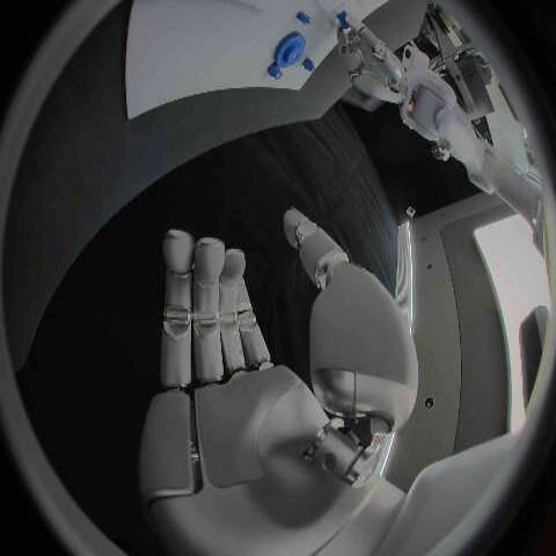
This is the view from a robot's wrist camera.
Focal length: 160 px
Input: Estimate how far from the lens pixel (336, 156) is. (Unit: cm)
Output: 145.5cm
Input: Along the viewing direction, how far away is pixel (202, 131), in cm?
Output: 22.2cm
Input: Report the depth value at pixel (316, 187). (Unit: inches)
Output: 43.4in
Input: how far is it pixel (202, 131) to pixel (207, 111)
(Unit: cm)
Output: 3.9cm
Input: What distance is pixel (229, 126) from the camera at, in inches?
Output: 10.8in
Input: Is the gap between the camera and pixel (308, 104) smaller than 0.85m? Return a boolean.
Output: true
